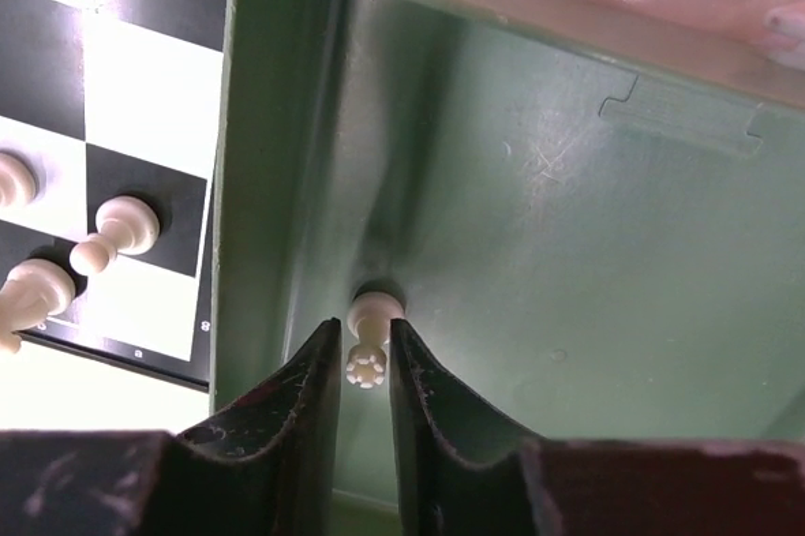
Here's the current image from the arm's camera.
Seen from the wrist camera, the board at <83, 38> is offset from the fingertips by 0.063 m to the left.
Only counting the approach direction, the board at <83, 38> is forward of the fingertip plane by 0.034 m.
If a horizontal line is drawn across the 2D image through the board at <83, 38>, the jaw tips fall below it.
